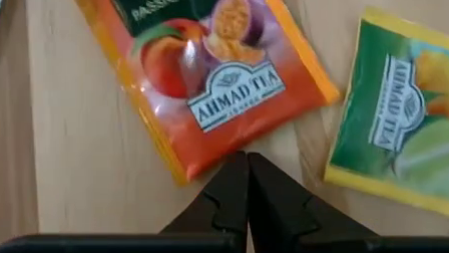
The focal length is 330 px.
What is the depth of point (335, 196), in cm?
10.6
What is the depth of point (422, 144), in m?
0.11
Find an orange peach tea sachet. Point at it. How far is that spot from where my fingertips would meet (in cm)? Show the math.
Where the fingertips would meet: pixel (251, 170), depth ≈ 11.0 cm
Orange peach tea sachet: pixel (209, 51), depth ≈ 10.6 cm
Ahead = object depth - fingertip depth = 10.6 - 11.0 = -0.4 cm
Right of the fingertips ≈ -1.4 cm
Down from the fingertips ≈ -3.9 cm
Distance = √(ahead² + right² + down²) = √((-0.4)² + (-1.4)² + (-3.9)²) = 4.2 cm
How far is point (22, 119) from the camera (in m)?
0.10
